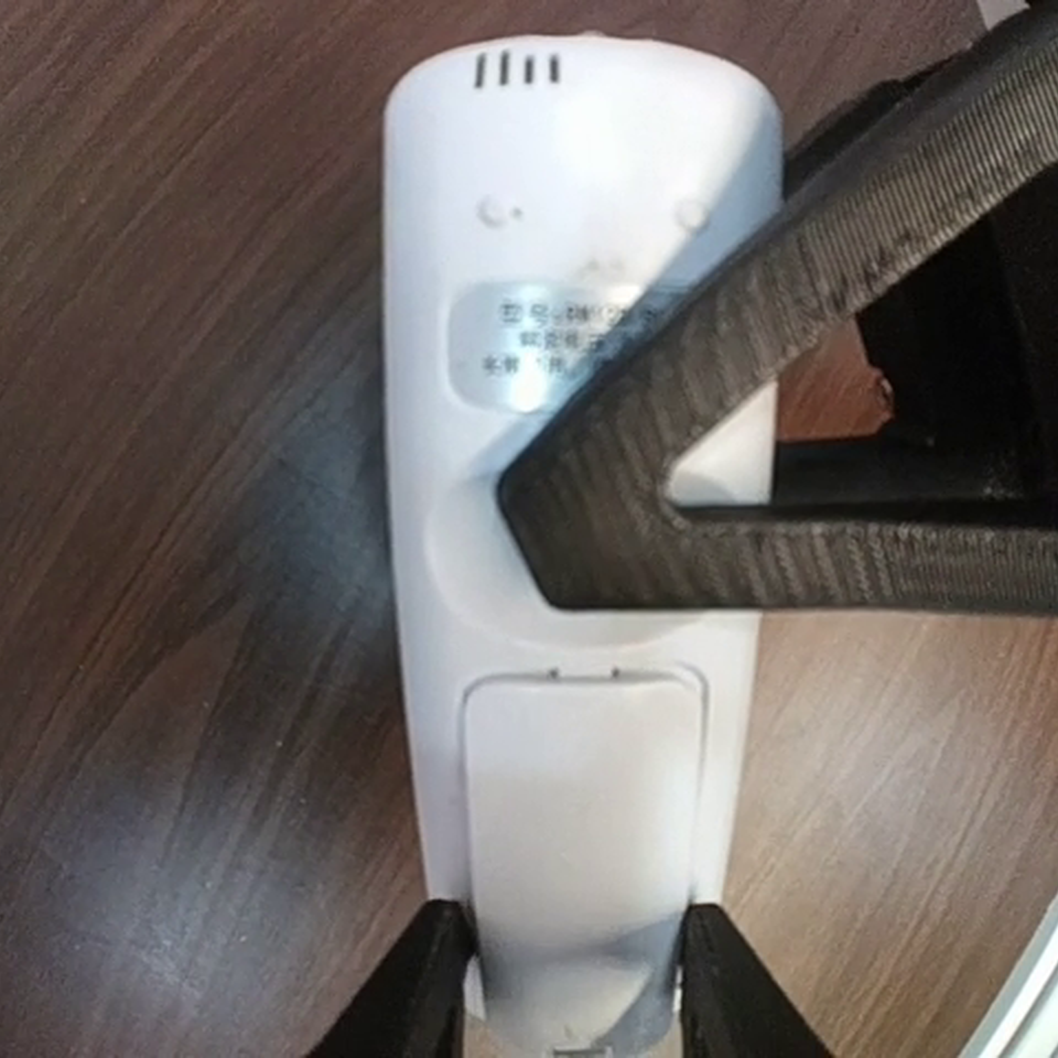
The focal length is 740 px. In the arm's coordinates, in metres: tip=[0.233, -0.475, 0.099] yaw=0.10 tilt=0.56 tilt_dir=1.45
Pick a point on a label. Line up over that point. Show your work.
Label: pixel (525, 340)
Going straight down, the gripper lands at: (573, 935)
Gap right in the image ≈ -0.009 m
Gap up in the image ≈ 0.069 m
Image right, in the arm's axes = (cos(yaw), sin(yaw)) = (cos(0.10), sin(0.10)) = (0.995, 0.100)
Image up, in the arm's axes = (-sin(yaw), cos(yaw)) = (-0.100, 0.995)
Move = gap right × image right + gap up × image up = -0.009 × (0.995, 0.100) + 0.069 × (-0.100, 0.995) = (-0.016, 0.068) m
New position = tip + move = (0.233, -0.475) + (-0.016, 0.068) = (0.217, -0.407) m
Length of the move = √((-0.016)² + 0.068²) = 0.070 m
Lined up to begin with (within 0.02 m)? 0.070 ≥ 0.02, so no
